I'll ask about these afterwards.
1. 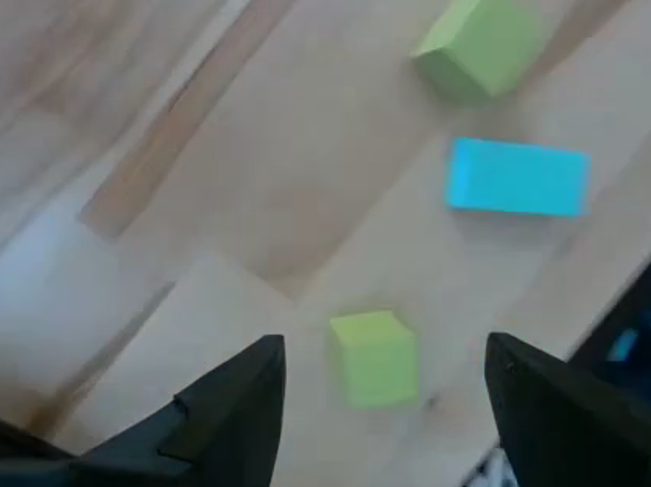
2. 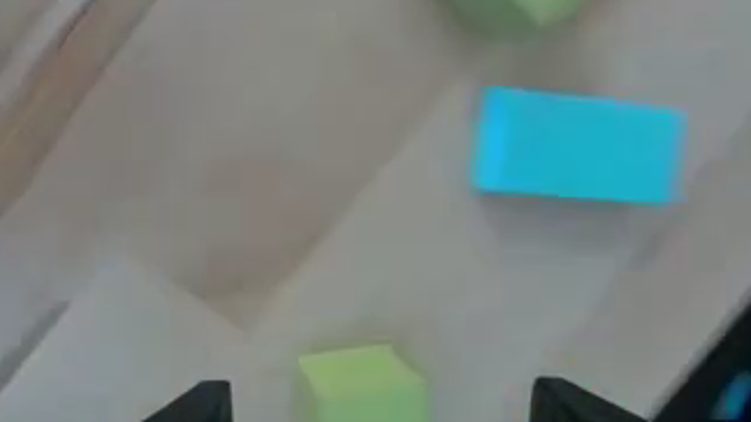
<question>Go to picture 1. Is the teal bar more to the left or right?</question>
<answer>right</answer>
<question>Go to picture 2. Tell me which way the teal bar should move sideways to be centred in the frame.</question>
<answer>left</answer>
